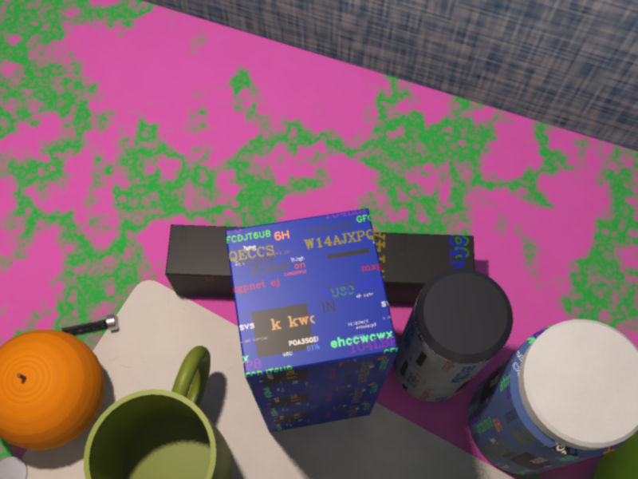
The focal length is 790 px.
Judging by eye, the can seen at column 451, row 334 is 0.417 m from the camera.
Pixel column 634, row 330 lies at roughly 0.555 m from the camera.
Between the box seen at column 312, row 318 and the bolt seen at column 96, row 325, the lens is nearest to the box.
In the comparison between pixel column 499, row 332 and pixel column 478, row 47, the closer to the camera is pixel column 499, row 332.
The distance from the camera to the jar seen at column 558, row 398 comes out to 0.392 m.
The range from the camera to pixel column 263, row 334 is 0.351 m.
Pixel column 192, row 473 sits 0.515 m from the camera.
